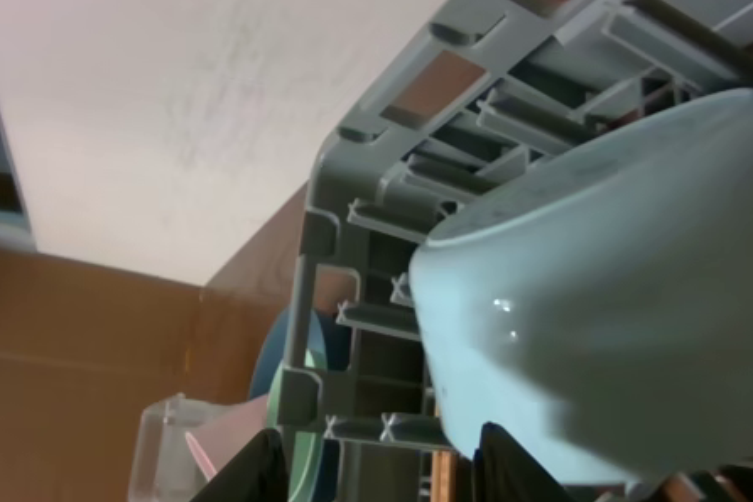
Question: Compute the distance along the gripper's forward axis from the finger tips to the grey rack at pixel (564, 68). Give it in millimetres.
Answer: 185 millimetres

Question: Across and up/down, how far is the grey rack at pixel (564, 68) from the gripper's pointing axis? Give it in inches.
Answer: right 3.3 inches, up 2.1 inches

